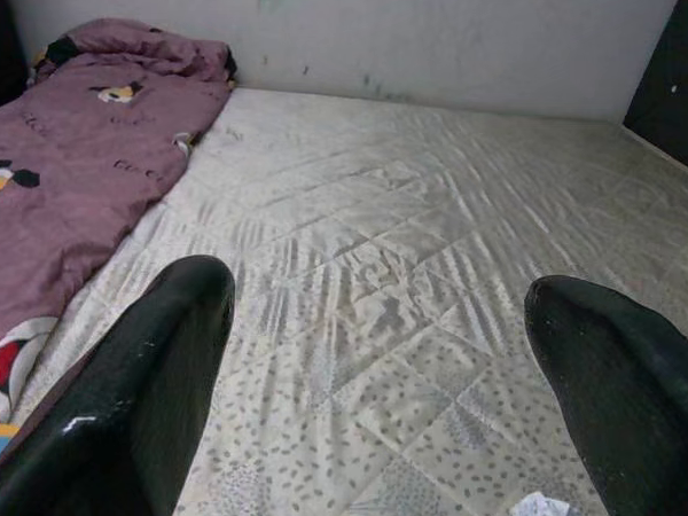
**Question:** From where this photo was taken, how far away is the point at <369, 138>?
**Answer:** About 114.5 cm.

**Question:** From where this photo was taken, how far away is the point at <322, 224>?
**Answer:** About 79.9 cm.

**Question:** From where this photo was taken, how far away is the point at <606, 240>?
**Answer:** About 86.3 cm.

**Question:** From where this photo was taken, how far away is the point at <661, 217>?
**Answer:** About 97.7 cm.

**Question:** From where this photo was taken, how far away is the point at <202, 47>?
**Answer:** About 125.2 cm.

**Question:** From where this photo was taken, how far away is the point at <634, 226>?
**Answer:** About 92.7 cm.

